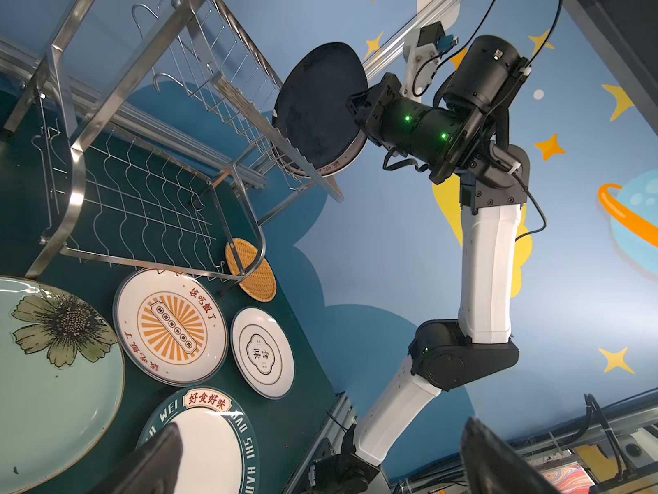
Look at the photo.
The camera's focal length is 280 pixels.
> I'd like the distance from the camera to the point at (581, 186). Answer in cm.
About 68.3 cm.
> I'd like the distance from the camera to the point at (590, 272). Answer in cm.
About 66.6 cm.
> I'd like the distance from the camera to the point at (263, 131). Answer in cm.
About 29.6 cm.
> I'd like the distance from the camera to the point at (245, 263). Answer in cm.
About 71.2 cm.
